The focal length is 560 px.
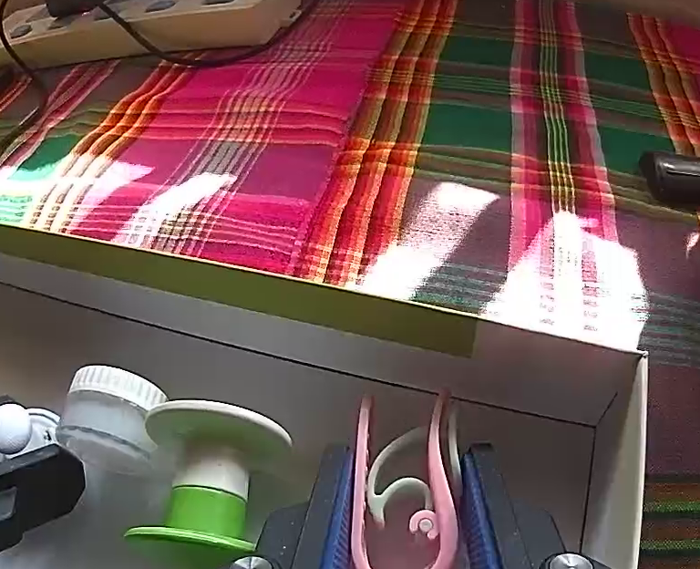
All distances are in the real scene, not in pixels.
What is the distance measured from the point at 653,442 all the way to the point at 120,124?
0.26 m

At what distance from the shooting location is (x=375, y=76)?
0.851 feet

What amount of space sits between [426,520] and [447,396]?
3.6 centimetres

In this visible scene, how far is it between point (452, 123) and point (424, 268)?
0.09 meters

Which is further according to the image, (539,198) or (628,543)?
(539,198)

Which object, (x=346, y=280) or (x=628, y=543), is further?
(x=346, y=280)

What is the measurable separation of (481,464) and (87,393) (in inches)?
3.58

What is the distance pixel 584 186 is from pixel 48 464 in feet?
0.64

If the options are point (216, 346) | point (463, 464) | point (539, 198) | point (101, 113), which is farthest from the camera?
point (101, 113)

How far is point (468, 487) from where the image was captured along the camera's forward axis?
0.10 meters

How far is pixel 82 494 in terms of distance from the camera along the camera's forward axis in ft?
0.43

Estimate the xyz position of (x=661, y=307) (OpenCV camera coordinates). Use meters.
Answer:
(0.098, 0.006, 0.158)

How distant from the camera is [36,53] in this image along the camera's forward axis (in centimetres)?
31.7

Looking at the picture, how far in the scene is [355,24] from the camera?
0.30 metres

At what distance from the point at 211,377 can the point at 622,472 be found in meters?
0.11

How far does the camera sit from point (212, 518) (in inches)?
4.07

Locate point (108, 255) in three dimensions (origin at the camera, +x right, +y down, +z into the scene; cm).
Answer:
(-6.7, -0.9, 14.5)

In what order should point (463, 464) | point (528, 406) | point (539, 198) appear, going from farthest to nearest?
point (539, 198) → point (528, 406) → point (463, 464)

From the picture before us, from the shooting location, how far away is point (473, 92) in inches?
9.68

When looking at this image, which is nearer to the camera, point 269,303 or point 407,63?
point 269,303

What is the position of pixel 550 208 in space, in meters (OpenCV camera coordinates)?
(0.071, -0.028, 0.190)

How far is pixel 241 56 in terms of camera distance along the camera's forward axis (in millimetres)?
281

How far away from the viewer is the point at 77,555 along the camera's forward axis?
0.396 feet
